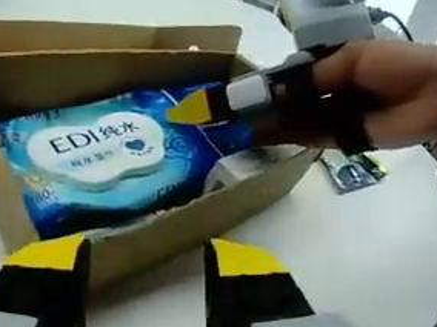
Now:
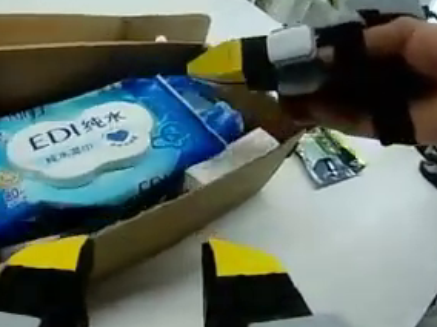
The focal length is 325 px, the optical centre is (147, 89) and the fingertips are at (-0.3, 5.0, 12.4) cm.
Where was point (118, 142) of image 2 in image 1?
[136, 151]
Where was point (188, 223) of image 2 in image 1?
[208, 226]
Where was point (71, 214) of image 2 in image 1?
[96, 215]
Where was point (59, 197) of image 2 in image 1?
[87, 199]
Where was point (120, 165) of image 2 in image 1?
[141, 172]
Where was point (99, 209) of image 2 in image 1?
[120, 212]
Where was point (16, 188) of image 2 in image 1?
[46, 189]
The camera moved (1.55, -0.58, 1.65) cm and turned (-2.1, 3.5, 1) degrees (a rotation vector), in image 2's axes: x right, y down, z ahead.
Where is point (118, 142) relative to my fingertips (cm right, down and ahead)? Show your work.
In image 1: (136, 151)
Lens distortion: small
With the camera's turn undone = (136, 151) rotated by (2.1, -3.5, -1) degrees = (117, 139)
Disparity in y = 139 − 142 = -3 px, too small to triangulate
Depth ≈ 22.7 cm
Right of the camera = (x − centre x) × depth / focal length = (118 − 147) × 22.7 / 325 = -2.0 cm
Down from the camera = (y − centre y) × depth / focal length = (142 − 89) × 22.7 / 325 = 3.7 cm
From the fingertips = (right, down, depth) − fingertips = (-2.0, 3.7, 22.7) − (-0.3, 5.0, 12.4) = (-1.7, -1.3, 10.3) cm
Would closing now pinch that exact spot? no
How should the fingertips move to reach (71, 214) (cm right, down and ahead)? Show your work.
In image 1: (96, 215)
Lens distortion: too large to triangulate
Depth ≈ 18.1 cm
Right of the camera ≈ -4.6 cm
Down from the camera ≈ 7.5 cm
From the fingertips = (right, down, depth) − fingertips = (-4.6, 7.5, 18.1) − (-0.3, 5.0, 12.4) = (-4.3, 2.5, 5.7) cm
Would closing now pinch that exact spot? no
